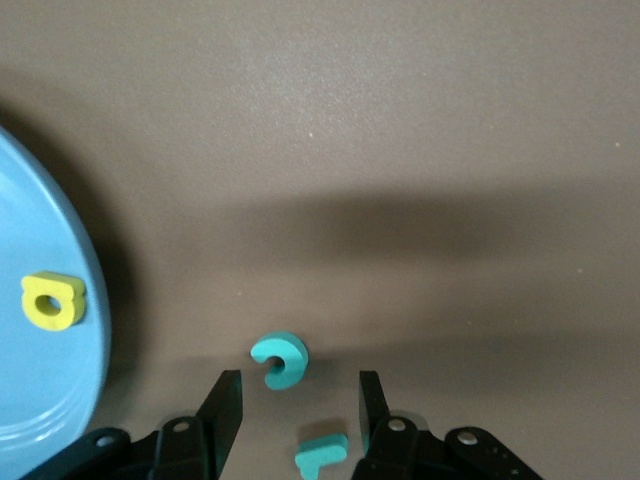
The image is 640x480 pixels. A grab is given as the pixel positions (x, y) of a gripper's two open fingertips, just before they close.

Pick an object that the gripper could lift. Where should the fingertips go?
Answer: [[232, 335], [329, 374]]

